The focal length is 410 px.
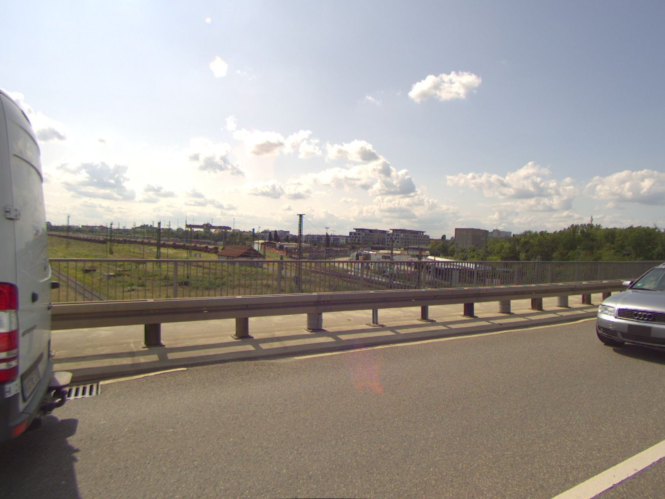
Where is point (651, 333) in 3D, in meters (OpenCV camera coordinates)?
(4.39, 1.11, 5.72)

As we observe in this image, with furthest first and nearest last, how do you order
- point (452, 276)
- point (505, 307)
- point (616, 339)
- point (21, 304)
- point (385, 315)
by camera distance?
point (452, 276) > point (505, 307) > point (385, 315) > point (616, 339) > point (21, 304)

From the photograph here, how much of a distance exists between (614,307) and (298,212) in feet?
228

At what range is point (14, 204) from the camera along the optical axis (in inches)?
94.5

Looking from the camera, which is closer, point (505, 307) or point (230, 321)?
point (230, 321)

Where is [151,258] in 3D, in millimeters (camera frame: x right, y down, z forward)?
(-3662, 174, 8221)

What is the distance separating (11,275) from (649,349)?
8.37 m

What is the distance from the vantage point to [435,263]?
1262 cm

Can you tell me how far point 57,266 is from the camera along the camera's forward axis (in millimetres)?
2486

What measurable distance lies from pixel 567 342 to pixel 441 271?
18.2 ft

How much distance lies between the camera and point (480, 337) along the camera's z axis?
7.39 metres

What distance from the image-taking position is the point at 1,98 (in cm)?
246

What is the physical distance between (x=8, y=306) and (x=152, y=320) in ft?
11.0

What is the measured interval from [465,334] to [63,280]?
671cm

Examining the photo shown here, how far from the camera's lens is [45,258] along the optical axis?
97.0 inches

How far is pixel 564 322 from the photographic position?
919cm

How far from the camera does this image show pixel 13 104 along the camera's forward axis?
248cm

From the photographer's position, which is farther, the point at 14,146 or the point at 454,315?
the point at 454,315

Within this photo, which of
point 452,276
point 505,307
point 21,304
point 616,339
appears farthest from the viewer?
point 452,276

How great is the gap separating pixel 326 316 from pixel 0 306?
6.25 metres

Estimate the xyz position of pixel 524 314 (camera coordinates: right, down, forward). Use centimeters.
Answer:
(451, 148, 970)

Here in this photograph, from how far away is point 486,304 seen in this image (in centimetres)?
1062
